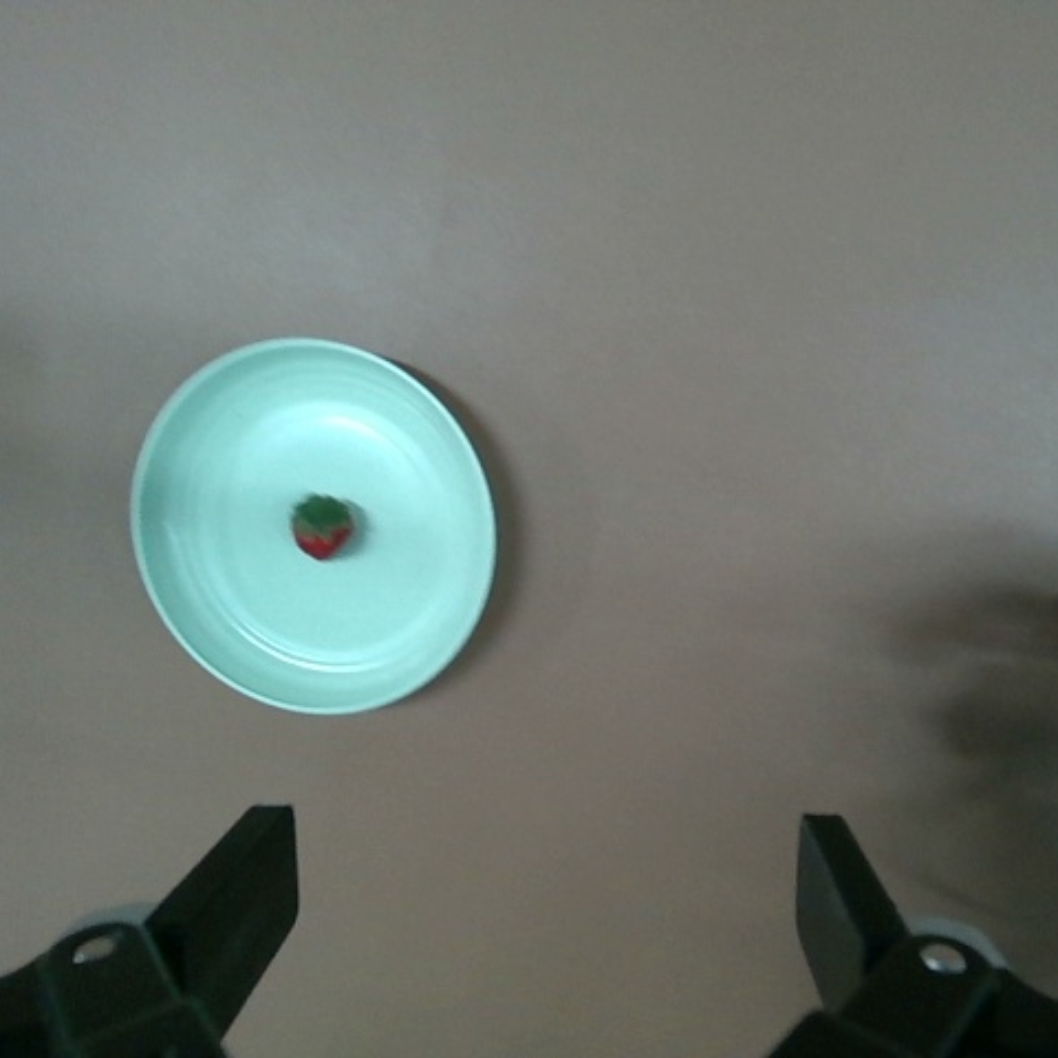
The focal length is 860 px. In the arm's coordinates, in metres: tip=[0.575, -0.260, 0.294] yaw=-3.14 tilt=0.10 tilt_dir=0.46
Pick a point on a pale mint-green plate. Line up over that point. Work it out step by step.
Pale mint-green plate: at (283, 419)
Where the gripper would land: (630, 582)
Gap right in the image ~ -0.186 m
Gap up in the image ~ 0.090 m
Image right, in the arm's axes = (cos(yaw), sin(yaw)) = (cos(-3.14), sin(-3.14)) = (-1.000, -0.002)
Image up, in the arm's axes = (-sin(yaw), cos(yaw)) = (0.002, -1.000)
Move = gap right * image right + gap up * image up = -0.186 * (-1.000, -0.002) + 0.090 * (0.002, -1.000) = (0.186, -0.090) m
Target = tip + move = (0.575, -0.260) + (0.186, -0.090) = (0.761, -0.350) m
Length of the move = sqrt(0.186**2 + (-0.090)**2) = 0.207 m
Lined up before the move (within 0.02 m)? 0.207 >= 0.02, so no
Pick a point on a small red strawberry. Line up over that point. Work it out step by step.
Small red strawberry: at (322, 523)
Where the gripper would land: (630, 582)
Gap right in the image ~ -0.158 m
Gap up in the image ~ 0.036 m
Image right, in the arm's axes = (cos(yaw), sin(yaw)) = (cos(-3.14), sin(-3.14)) = (-1.000, -0.002)
Image up, in the arm's axes = (-sin(yaw), cos(yaw)) = (0.002, -1.000)
Move = gap right * image right + gap up * image up = -0.158 * (-1.000, -0.002) + 0.036 * (0.002, -1.000) = (0.158, -0.036) m
Target = tip + move = (0.575, -0.260) + (0.158, -0.036) = (0.733, -0.296) m
Length of the move = sqrt(0.158**2 + (-0.036)**2) = 0.162 m
Lined up before the move (within 0.02 m)? 0.162 >= 0.02, so no
